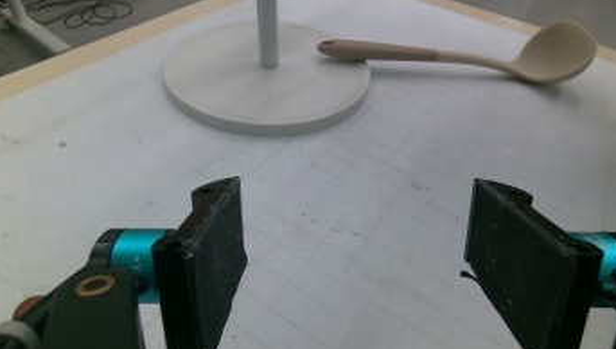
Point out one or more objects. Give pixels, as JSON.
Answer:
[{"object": "pale spoon", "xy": [476, 54]}]

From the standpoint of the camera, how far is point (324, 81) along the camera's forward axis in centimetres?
38.9

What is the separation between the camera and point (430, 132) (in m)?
0.362

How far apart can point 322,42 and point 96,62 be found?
0.234 m

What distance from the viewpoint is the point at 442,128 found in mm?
367

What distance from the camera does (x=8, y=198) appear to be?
272mm

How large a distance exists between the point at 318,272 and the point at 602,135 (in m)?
0.332

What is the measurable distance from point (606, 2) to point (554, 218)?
3208 millimetres

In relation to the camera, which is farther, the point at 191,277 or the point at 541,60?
the point at 541,60

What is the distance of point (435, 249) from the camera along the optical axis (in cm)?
26.5

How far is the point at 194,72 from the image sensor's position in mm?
384

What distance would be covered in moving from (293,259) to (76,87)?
0.278 m

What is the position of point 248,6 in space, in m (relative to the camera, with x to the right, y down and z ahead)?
(-0.080, -0.227, 0.537)

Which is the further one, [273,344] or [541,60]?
[541,60]

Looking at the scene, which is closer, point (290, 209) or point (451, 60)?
point (290, 209)

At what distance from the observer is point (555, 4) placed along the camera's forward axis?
2.529m

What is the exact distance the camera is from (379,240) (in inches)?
10.54

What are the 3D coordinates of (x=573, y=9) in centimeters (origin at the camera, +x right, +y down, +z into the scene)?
(171.4, -105.9, 248.2)
